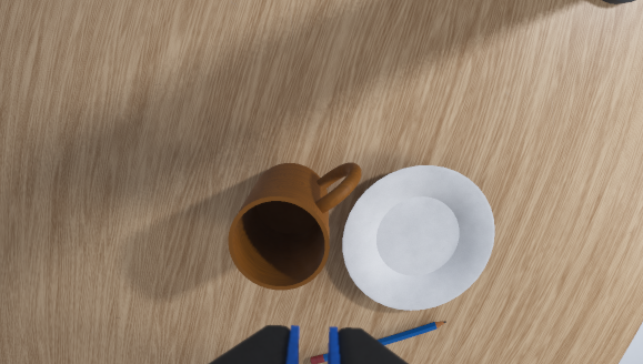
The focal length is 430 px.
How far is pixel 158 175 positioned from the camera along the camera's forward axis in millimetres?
376

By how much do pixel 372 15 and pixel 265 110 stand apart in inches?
4.79

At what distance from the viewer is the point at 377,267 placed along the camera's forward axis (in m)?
0.388

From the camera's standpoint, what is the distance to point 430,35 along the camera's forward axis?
0.345m

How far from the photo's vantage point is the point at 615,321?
1.373ft

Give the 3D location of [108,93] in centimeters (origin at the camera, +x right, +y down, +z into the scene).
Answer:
(-19.7, -8.1, 35.8)

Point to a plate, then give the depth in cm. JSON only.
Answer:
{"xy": [418, 237], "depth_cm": 38.5}

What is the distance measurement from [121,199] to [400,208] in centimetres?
26.1

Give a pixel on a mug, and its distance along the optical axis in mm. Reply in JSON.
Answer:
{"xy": [285, 229], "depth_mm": 384}

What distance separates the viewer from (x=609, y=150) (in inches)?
14.47

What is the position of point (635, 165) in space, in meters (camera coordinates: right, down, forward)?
(0.330, -0.014, 0.371)

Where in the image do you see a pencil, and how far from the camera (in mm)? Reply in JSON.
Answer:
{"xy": [390, 338], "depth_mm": 409}

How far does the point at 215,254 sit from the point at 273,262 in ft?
0.316

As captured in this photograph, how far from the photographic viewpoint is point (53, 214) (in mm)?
388

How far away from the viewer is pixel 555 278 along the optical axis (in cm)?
40.1

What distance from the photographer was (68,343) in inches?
16.86

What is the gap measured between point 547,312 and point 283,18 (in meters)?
0.402
